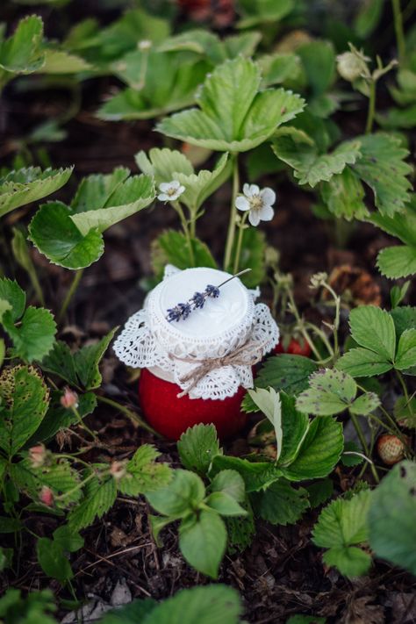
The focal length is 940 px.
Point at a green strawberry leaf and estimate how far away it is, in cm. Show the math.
Pixel: (233, 111)
Opposite edges: (158, 130), (298, 96)
Size in pixels = √((298 - 158)² + (130 - 96)²) = 144 px
Real size ≈ 10.0 cm
Depth = focal length · real size / size in pixels = 940 · 10.0 / 144 = 65.3 cm
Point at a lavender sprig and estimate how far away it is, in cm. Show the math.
Pixel: (197, 300)
Opposite edges: (166, 319), (250, 268)
Size in pixels = √((250 - 166)² + (319 - 268)²) = 98 px
Real size ≈ 6.0 cm
Depth = focal length · real size / size in pixels = 940 · 6.0 / 98 = 57.6 cm
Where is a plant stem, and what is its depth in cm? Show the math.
Pixel: (232, 214)
Opposite edges: (227, 269), (236, 154)
Size in pixels = √((236 - 227)² + (269 - 154)²) = 115 px
Real size ≈ 8.2 cm
Depth = focal length · real size / size in pixels = 940 · 8.2 / 115 = 67.0 cm
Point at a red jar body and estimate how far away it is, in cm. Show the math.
Pixel: (186, 408)
Opposite edges: (139, 397), (245, 421)
Size in pixels = √((245 - 139)² + (421 - 397)²) = 109 px
Real size ≈ 7.1 cm
Depth = focal length · real size / size in pixels = 940 · 7.1 / 109 = 61.2 cm
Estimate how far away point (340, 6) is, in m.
0.889
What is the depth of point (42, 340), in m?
0.562
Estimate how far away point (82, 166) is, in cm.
84.6
